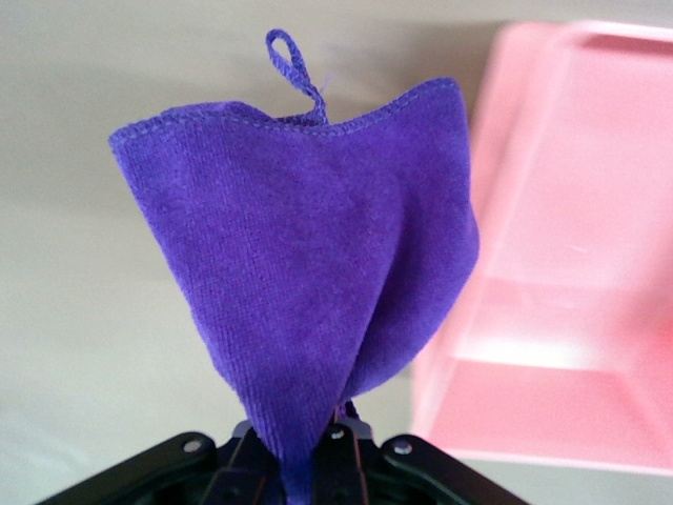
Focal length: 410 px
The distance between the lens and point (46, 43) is 26.1 cm.
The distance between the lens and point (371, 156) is 13.0 cm.
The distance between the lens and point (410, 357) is 13.7 cm.
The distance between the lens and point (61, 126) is 29.2 cm.
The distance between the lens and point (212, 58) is 26.1 cm.
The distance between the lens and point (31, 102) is 28.3 cm.
